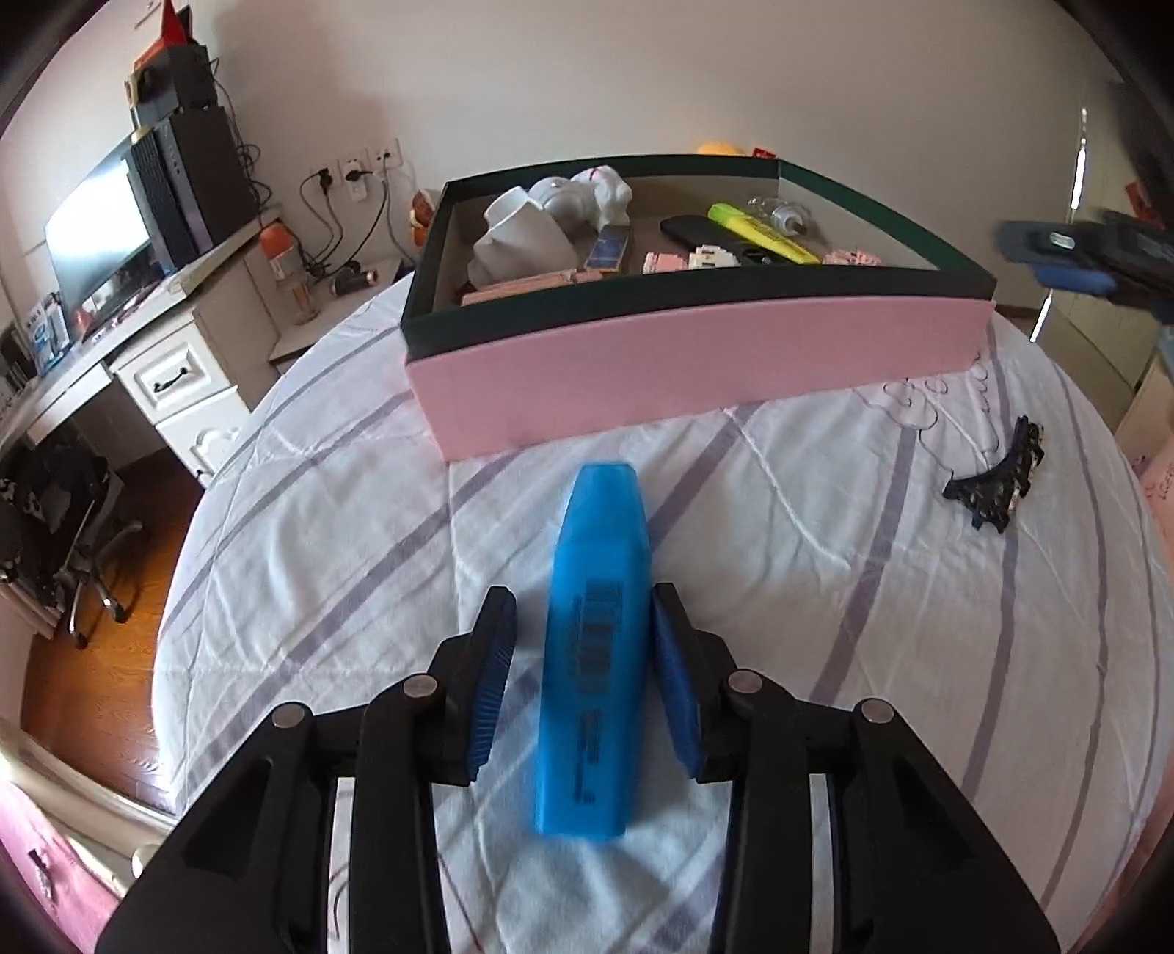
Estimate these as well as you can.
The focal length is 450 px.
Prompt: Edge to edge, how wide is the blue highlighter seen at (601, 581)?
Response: I'd estimate 2.4 cm.

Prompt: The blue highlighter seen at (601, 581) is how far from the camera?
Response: Approximately 10.6 cm.

